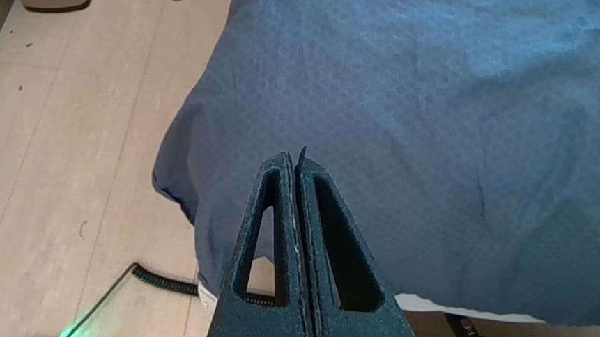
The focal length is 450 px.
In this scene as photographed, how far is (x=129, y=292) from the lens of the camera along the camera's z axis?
3.294ft

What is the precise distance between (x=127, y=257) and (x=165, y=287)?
0.118 meters

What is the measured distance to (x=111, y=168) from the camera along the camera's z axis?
113.0 centimetres

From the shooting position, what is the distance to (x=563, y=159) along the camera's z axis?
37.6cm

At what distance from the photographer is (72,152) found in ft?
3.744

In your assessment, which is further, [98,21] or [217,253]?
[98,21]

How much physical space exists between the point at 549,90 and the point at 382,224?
163mm

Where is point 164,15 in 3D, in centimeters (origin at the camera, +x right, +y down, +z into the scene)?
(-41.8, -47.0, 137.2)

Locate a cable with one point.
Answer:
(155, 278)

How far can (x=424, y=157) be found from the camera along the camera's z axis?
14.70 inches

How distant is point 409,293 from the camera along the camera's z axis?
18.27 inches

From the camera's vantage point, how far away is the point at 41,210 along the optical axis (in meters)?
1.065

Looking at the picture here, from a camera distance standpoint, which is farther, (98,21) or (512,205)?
(98,21)

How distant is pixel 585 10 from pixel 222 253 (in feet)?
1.198

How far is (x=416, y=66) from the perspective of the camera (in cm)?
37.1

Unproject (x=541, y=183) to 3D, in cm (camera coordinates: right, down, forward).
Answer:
(19.1, 1.2, 38.2)

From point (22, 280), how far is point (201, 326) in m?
0.439

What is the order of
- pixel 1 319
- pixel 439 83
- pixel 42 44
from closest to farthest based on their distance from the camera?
pixel 439 83, pixel 1 319, pixel 42 44
